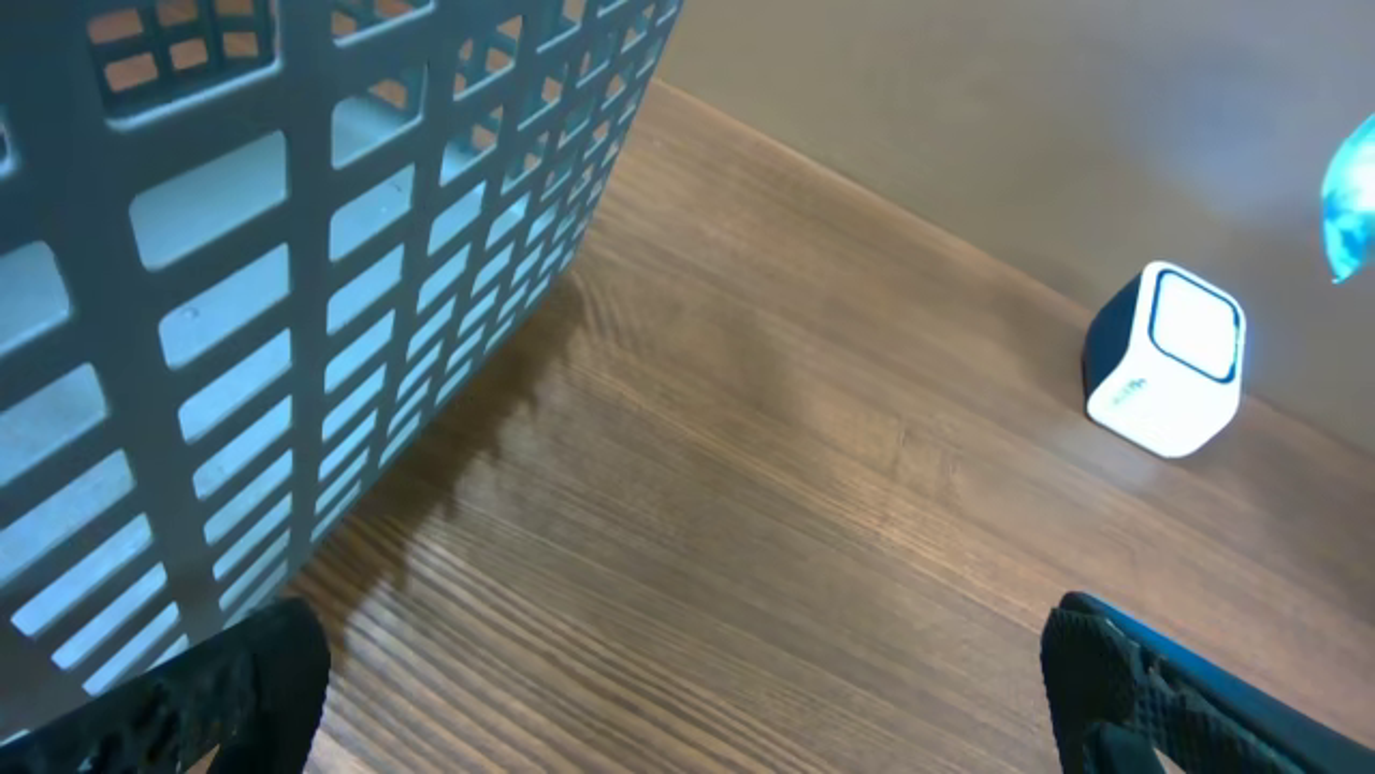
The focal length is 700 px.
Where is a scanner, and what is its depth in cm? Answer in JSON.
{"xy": [1165, 360], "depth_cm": 49.1}
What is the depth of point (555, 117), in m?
0.213
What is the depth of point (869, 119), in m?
0.608
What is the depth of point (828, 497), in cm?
38.9
